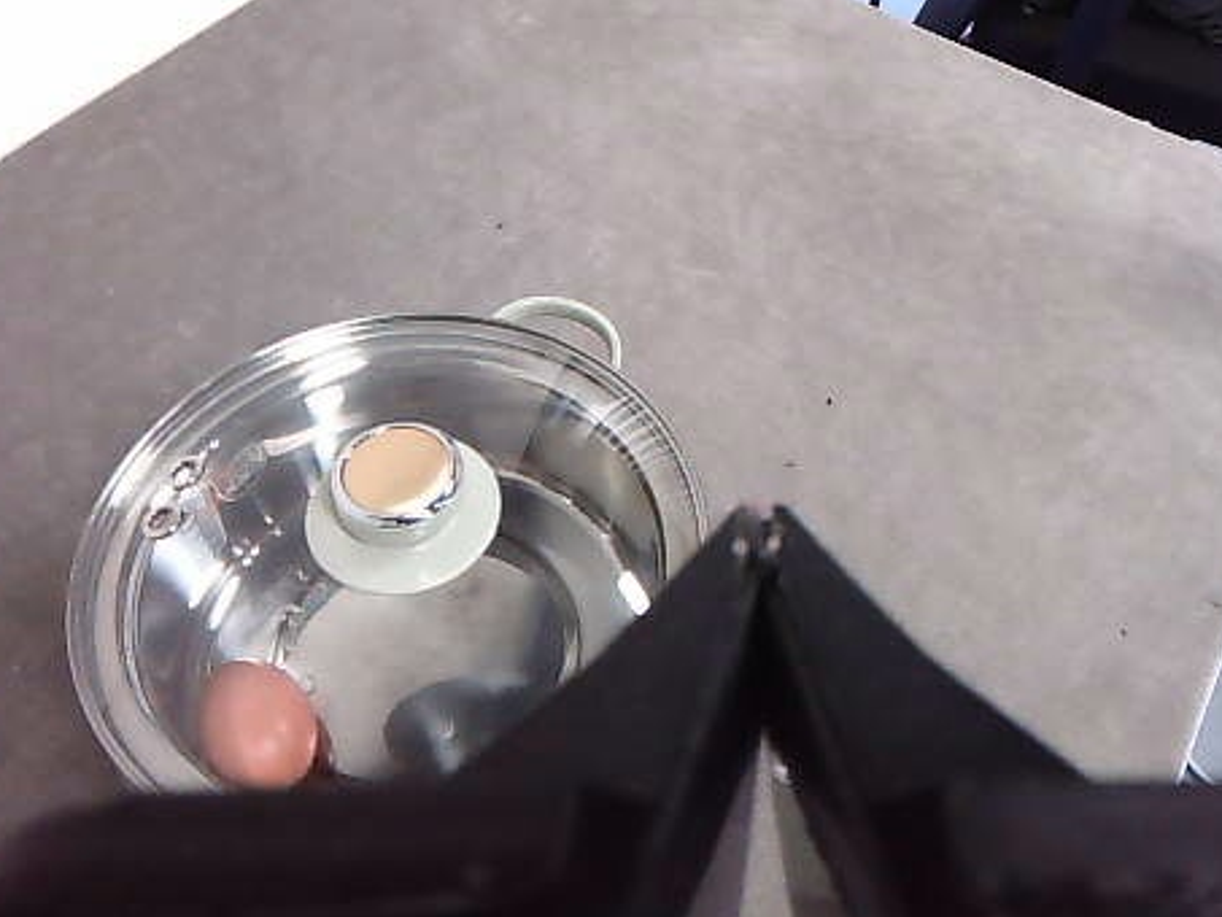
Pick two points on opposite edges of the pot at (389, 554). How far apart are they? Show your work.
True span ≈ 24.2 cm
Opposite edges: (71, 583), (700, 510)
Span in pixels = √((700 - 71)² + (583 - 510)²) = 633 px
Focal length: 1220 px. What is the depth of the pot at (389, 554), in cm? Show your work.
Depth = focal length · true span / span in pixels = 1220 · 24.2 / 633 = 46.6 cm
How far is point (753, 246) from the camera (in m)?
0.801
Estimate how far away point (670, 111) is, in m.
0.879
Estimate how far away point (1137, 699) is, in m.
0.625
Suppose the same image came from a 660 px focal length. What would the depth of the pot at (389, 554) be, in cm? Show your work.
Depth = focal length · true span / span in pixels = 660 · 24.2 / 633 = 25.2 cm
